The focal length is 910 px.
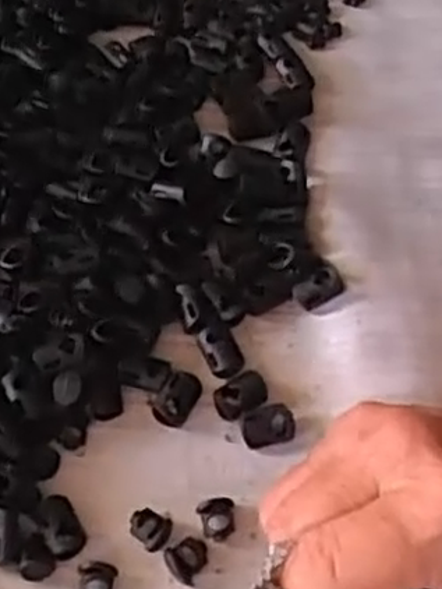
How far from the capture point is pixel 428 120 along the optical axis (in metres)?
0.406

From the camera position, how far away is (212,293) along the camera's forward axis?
37.6 cm

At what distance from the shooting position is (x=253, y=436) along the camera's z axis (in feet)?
1.132

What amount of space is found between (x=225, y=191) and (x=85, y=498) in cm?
13.7

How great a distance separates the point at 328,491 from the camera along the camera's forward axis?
28.3 centimetres

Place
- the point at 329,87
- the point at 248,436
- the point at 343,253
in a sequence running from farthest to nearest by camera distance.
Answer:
the point at 329,87, the point at 343,253, the point at 248,436

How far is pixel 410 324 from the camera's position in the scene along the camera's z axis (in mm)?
368

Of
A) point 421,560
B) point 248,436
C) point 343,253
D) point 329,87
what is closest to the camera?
point 421,560

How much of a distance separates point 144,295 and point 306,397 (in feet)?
0.243

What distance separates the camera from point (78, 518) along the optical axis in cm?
33.5

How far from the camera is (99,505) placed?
0.339 metres

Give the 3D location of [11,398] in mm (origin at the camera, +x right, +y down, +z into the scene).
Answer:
(-77, 37, 339)

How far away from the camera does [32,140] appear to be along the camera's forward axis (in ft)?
1.319

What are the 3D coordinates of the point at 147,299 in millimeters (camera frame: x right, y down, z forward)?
(-30, 1, 367)

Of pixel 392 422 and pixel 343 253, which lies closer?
pixel 392 422

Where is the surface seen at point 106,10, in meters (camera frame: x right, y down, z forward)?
(-0.057, -0.142, 0.440)

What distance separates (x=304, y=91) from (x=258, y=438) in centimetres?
16.2

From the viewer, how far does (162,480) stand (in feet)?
1.128

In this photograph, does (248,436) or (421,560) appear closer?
(421,560)

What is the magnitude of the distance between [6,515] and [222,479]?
7.7 centimetres

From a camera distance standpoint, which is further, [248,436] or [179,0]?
[179,0]

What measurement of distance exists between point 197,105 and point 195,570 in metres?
0.199
